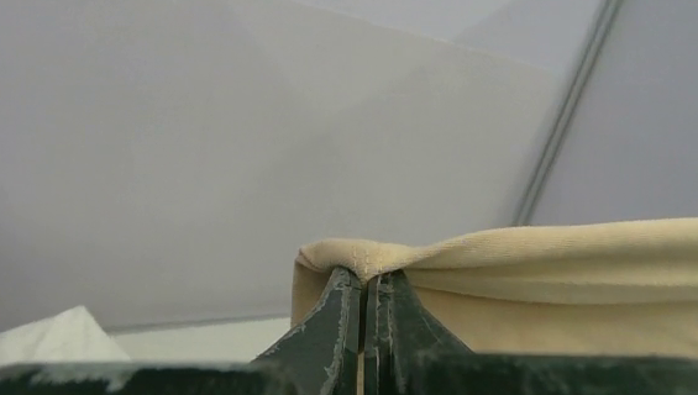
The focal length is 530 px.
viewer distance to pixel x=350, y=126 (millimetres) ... 962
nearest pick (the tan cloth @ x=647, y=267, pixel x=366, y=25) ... tan cloth @ x=647, y=267
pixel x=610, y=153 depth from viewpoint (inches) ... 43
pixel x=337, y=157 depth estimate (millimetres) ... 981
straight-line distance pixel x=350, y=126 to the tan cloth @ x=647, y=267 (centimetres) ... 79
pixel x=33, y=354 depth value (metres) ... 0.70
